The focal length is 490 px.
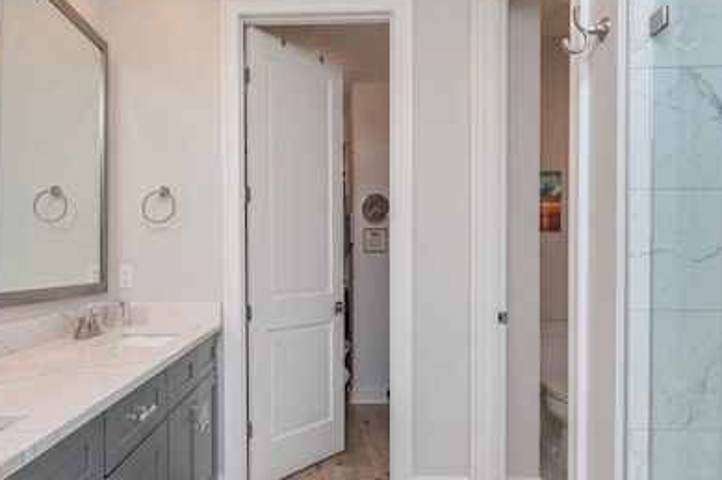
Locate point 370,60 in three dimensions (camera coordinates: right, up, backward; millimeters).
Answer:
(39, 1274, -3575)

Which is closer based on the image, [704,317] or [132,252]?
[704,317]

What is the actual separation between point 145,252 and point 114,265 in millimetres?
164

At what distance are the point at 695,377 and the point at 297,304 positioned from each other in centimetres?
173

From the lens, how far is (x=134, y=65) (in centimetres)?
228

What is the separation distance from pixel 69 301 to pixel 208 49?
1.32 m

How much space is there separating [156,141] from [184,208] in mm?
348

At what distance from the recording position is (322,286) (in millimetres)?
2731

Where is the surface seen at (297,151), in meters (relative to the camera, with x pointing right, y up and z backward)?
(-0.35, 0.47, -2.61)

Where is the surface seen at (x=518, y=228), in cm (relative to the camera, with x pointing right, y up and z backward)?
(72, 5, -243)

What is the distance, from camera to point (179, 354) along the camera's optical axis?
1.57 m

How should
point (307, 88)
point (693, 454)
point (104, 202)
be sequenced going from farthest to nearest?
point (307, 88) > point (104, 202) > point (693, 454)

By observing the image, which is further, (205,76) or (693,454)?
(205,76)

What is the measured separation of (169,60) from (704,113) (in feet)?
6.81

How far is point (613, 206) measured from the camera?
49.1 inches

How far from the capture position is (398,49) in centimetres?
238

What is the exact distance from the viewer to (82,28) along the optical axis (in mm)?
1985

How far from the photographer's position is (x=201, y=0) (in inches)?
91.3

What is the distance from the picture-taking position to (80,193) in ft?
6.42

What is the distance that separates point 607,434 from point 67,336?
185cm

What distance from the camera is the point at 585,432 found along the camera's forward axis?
4.45ft

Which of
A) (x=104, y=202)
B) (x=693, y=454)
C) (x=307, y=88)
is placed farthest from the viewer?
(x=307, y=88)
